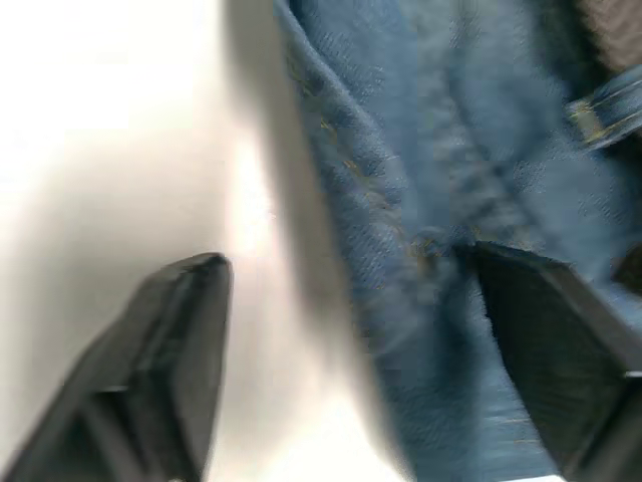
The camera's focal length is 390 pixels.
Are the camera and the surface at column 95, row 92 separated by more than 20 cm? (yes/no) no
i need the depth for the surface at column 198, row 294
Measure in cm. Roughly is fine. 7 cm
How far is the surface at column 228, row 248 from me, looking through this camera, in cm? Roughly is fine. 10 cm
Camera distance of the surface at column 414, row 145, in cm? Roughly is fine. 10 cm
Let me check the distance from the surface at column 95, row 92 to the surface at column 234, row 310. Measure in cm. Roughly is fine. 6 cm
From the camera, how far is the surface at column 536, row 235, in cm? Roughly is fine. 11 cm
